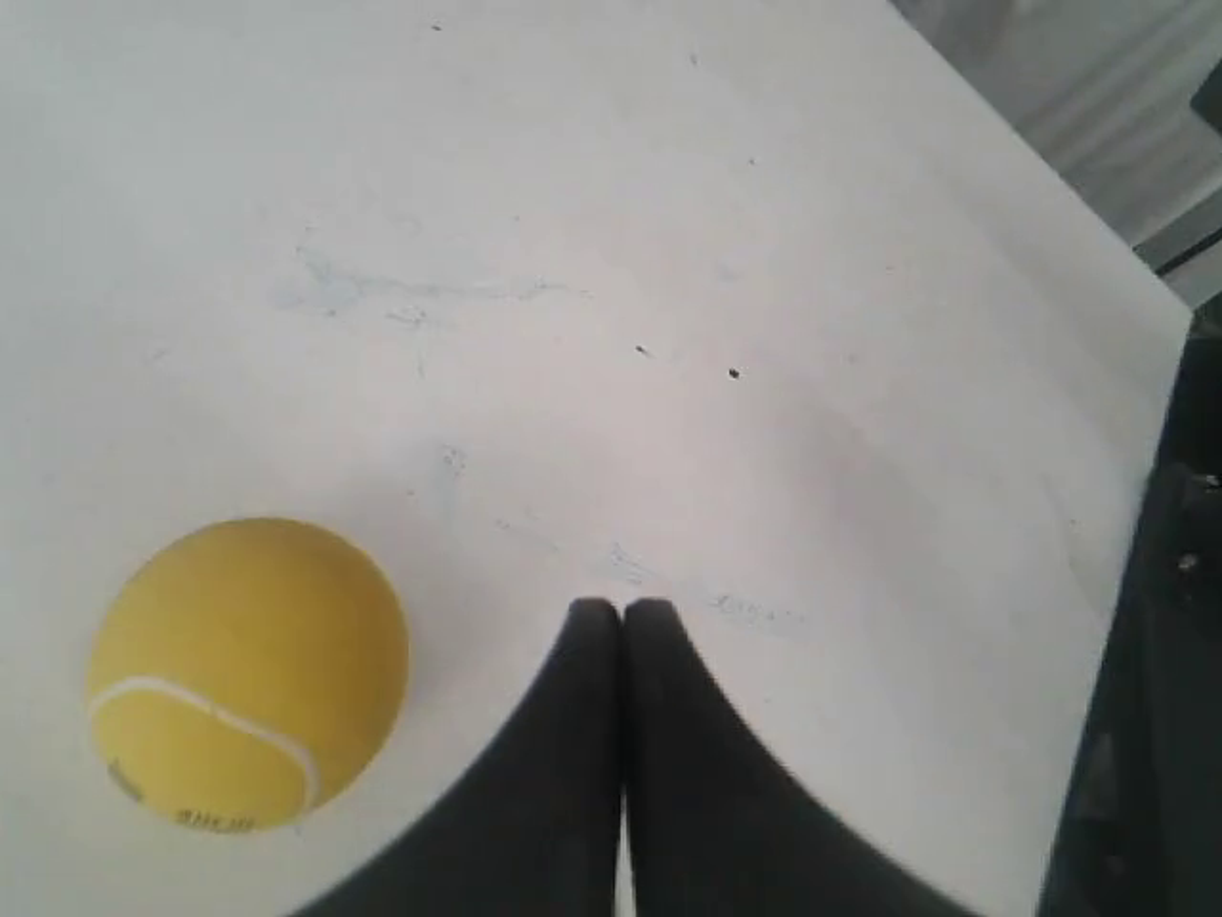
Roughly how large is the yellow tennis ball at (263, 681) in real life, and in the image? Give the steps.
Actual size ≈ 5.4 cm
Edge pixels: (111, 605), (384, 742)
Size in the image = sqrt((384 - 111)^2 + (742 - 605)^2) = 305 px
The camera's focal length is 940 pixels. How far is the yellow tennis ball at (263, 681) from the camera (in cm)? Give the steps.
Depth = focal length * actual size / size in the image = 940 * 5.4 / 305 = 16.6 cm
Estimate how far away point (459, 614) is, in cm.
24.7
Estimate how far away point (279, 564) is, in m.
0.17
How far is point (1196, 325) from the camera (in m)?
0.59
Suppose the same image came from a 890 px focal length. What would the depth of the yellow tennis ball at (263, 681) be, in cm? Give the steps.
Depth = focal length * actual size / size in the image = 890 * 5.4 / 305 = 15.8 cm
